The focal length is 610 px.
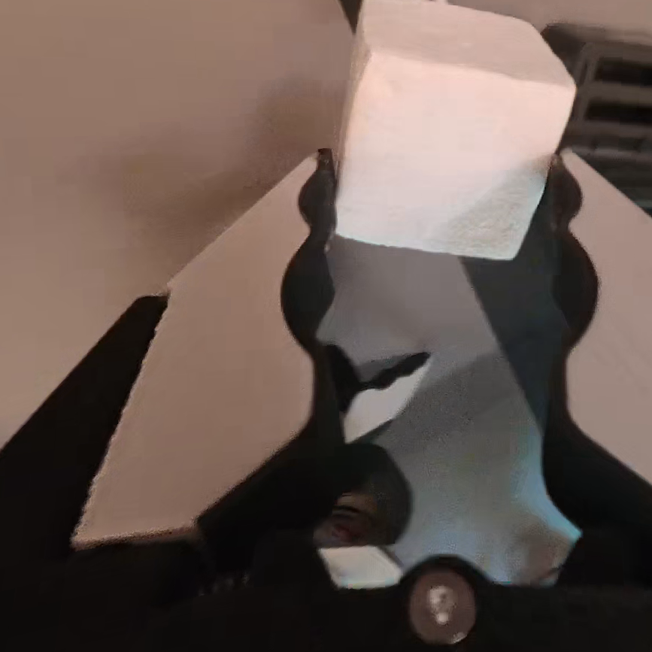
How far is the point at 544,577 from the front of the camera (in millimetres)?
599

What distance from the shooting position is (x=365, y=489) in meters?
0.25

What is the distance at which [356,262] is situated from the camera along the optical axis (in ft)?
1.22

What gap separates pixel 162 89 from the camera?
1.003 ft

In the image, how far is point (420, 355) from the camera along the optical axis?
16.41 inches

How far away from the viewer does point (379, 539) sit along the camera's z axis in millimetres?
270
